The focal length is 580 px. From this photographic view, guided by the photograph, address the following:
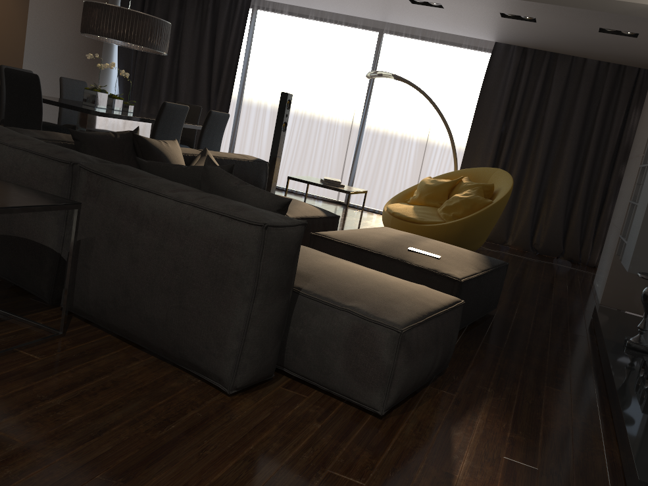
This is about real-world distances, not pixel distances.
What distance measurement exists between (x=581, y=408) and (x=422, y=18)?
5214 millimetres

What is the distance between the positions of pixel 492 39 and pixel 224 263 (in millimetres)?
5850

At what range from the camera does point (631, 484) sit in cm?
198

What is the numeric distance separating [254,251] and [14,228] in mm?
1336

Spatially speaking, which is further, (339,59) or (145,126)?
(339,59)

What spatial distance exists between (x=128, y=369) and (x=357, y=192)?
3085 millimetres

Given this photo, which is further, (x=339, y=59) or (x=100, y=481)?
(x=339, y=59)

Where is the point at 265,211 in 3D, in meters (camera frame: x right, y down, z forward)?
(-0.22, -0.12, 2.27)

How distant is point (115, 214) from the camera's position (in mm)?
2466

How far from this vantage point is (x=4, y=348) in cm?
232

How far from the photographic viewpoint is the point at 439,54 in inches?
302

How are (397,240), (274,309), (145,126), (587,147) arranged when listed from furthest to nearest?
(587,147)
(145,126)
(397,240)
(274,309)

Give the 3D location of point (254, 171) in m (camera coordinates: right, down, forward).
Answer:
(-0.57, -0.59, 4.87)

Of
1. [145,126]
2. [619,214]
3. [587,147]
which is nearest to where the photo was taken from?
[619,214]

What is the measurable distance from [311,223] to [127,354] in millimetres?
2086

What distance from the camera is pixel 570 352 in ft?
11.6

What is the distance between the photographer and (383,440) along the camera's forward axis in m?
2.10

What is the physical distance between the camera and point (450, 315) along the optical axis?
103 inches

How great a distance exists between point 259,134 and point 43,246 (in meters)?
6.11

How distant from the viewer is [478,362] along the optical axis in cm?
305

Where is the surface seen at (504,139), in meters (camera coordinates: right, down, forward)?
(2.33, -1.33, 7.25)

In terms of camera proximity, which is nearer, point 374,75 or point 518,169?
point 374,75

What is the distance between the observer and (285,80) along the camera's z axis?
8.36m
